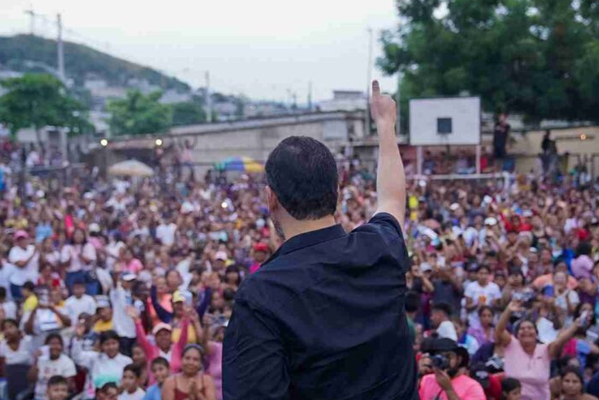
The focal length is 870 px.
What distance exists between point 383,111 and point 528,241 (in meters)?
10.1

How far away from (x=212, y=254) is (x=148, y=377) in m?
4.51

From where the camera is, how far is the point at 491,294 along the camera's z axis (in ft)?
30.6

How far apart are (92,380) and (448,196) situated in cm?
1241

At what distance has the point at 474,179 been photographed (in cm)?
2216

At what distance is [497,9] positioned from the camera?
28.2 metres

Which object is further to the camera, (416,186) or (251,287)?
(416,186)

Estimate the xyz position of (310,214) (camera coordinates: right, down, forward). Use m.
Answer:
(0.02, 0.03, 1.96)

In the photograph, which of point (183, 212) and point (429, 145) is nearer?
point (183, 212)

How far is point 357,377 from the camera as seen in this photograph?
73.2 inches

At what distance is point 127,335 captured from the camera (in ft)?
30.0

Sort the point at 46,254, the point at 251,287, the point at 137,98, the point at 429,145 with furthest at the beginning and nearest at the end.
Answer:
1. the point at 137,98
2. the point at 429,145
3. the point at 46,254
4. the point at 251,287

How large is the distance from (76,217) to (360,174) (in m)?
8.61

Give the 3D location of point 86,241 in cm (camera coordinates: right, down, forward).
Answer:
(-303, 59, 1221)

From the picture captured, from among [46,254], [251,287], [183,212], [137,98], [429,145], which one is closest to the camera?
[251,287]

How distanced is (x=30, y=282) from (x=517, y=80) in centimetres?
2071

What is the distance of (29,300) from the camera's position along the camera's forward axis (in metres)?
9.44

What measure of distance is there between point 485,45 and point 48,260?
61.9 ft

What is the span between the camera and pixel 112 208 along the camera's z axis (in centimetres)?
1858

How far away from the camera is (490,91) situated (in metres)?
27.7

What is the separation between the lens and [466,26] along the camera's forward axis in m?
28.0

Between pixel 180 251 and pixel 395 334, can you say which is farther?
pixel 180 251

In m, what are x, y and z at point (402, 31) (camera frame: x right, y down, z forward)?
(3.49, -5.68, 29.37)
